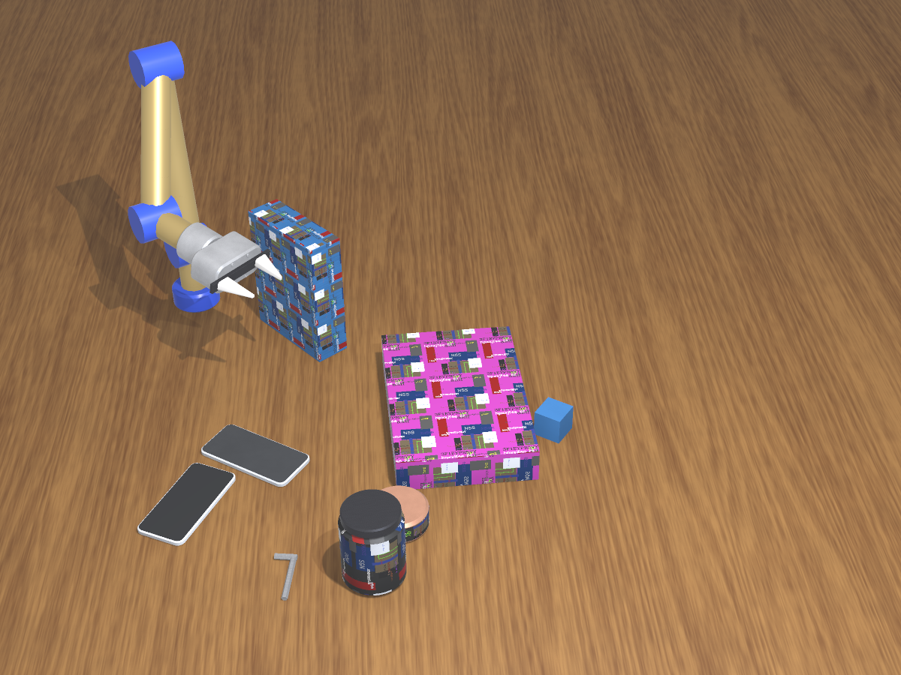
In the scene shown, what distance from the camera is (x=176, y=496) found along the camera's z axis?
189.7 cm

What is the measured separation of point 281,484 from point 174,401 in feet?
0.884

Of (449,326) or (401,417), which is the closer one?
(401,417)

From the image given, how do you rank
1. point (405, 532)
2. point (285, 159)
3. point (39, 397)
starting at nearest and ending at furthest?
point (405, 532) < point (39, 397) < point (285, 159)

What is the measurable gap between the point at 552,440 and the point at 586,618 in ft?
1.133

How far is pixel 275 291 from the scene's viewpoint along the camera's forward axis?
7.116ft

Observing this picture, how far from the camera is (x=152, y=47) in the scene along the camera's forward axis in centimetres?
205.0

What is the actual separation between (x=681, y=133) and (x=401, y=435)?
114.9cm

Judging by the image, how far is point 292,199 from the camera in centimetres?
257.1

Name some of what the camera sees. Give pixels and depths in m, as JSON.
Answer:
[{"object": "phone", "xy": [255, 455], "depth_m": 1.964}]

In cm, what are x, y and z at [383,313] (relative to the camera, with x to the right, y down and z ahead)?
(-11.2, -4.0, 226.4)

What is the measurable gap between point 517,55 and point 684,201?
714 mm

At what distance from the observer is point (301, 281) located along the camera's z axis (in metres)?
2.091

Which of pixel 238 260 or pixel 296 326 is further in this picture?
pixel 296 326

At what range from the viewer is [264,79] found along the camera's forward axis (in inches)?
117.73

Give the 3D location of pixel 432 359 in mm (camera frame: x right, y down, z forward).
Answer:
(-28, 34, 2070)

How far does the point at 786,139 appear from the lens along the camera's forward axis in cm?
274.4

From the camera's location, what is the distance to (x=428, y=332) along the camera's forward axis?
212.7 cm
